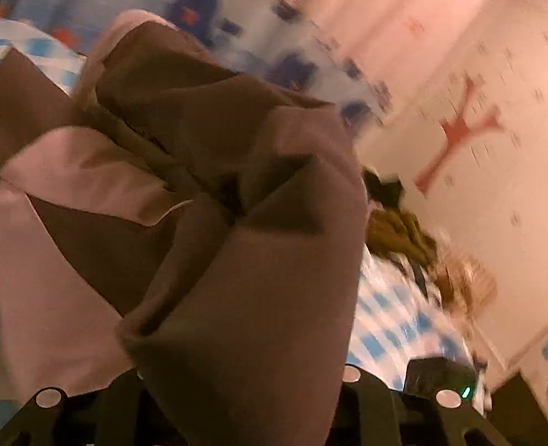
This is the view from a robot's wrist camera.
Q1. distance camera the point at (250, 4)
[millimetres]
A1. Maybe 920 millimetres.

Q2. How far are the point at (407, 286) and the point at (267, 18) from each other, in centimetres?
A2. Estimated: 99.3 centimetres.

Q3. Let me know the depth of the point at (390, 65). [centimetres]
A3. I'd estimate 137.8 centimetres.

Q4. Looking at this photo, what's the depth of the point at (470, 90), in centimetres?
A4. The point at (470, 90) sits about 149.1 centimetres away.

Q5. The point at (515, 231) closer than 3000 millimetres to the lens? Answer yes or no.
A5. Yes.

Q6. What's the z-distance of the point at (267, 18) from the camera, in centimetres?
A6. Around 97.8 centimetres.

